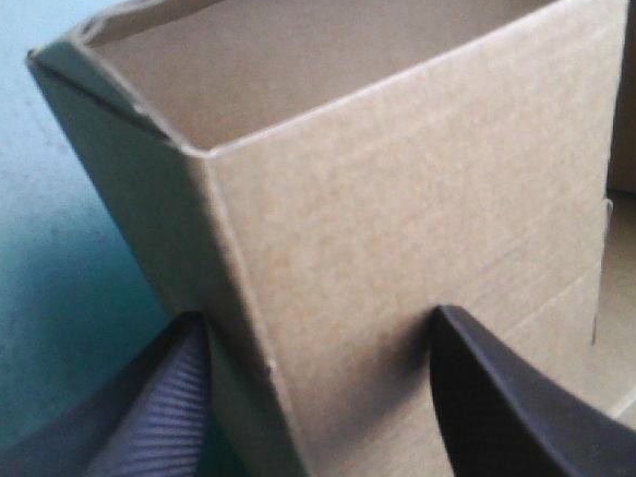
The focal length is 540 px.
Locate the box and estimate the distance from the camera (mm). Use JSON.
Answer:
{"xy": [386, 168], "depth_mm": 95}

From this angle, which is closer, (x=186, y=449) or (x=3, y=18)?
(x=186, y=449)

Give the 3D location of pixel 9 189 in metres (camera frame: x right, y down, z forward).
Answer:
(-0.156, -0.025, 0.274)

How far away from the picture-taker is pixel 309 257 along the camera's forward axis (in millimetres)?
93

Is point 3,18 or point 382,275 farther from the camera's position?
point 3,18

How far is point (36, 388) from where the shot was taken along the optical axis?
263 mm

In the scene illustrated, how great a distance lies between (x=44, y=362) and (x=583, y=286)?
0.239m

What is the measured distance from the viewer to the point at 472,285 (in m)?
0.125

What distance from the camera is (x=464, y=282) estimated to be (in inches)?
4.83

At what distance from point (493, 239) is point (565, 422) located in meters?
0.053

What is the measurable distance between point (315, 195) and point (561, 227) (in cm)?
7.9

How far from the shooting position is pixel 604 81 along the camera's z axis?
0.122 meters

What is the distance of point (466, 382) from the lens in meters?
0.097

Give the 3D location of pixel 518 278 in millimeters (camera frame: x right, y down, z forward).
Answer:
(50, 10, 136)

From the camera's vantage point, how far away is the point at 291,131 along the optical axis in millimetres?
81

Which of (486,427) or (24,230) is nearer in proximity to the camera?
(486,427)

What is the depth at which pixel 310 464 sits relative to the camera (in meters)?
0.119
